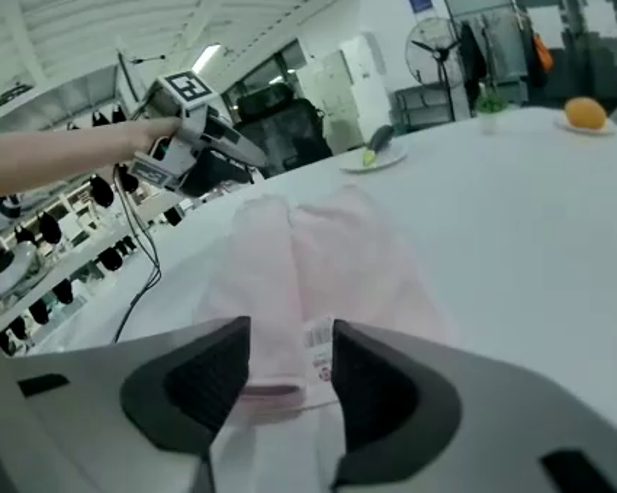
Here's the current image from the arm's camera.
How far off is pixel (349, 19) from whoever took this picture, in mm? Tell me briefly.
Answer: It's roughly 2159 mm from the lens.
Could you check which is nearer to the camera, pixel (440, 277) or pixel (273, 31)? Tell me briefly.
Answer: Pixel (440, 277) is in front.
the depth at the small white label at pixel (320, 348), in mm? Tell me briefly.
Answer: 171 mm, roughly.
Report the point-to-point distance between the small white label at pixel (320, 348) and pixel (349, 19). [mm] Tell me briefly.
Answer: Just about 3916 mm.
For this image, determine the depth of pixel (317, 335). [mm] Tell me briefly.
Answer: Approximately 181 mm.
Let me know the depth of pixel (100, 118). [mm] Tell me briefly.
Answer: That's 967 mm.
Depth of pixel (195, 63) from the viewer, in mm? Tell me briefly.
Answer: 2288 mm, roughly.
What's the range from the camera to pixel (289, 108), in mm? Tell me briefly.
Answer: Estimated at 1104 mm.
